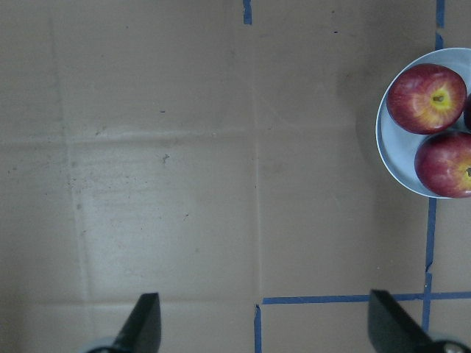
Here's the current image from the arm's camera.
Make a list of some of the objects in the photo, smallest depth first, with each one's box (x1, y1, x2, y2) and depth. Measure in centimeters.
red apple: [386, 63, 467, 135], 36.1 cm
red apple: [414, 130, 471, 198], 37.9 cm
light blue bowl: [376, 48, 471, 199], 42.9 cm

